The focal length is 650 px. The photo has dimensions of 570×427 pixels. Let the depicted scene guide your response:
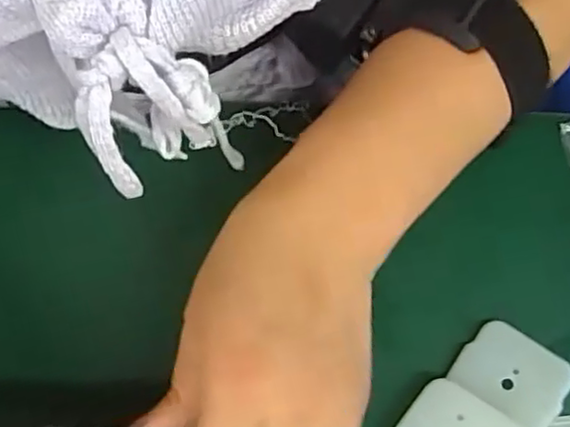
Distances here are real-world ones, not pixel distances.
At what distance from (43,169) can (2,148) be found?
2.0 cm

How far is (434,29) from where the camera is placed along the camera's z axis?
0.794 ft

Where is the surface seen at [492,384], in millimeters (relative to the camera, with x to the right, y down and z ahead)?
(88, 72, 266)

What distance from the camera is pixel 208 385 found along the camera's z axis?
209mm

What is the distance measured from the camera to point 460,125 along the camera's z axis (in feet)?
0.797

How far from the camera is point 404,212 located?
241mm

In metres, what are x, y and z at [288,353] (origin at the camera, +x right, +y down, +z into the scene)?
(0.001, 0.046, 0.208)

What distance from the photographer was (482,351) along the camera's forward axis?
27.4cm

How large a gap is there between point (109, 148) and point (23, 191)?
13.9cm

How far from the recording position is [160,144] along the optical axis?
226 millimetres

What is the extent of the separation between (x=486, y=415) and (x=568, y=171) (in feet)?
0.405

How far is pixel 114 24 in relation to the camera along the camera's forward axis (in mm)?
176

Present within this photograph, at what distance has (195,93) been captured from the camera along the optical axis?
188mm

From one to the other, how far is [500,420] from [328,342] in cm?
8.8

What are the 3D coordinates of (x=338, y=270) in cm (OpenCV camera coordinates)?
(1.9, 2.0, 22.5)

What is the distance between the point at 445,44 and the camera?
23.7 cm

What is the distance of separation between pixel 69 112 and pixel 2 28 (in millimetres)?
61

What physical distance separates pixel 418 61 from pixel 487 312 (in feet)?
0.380
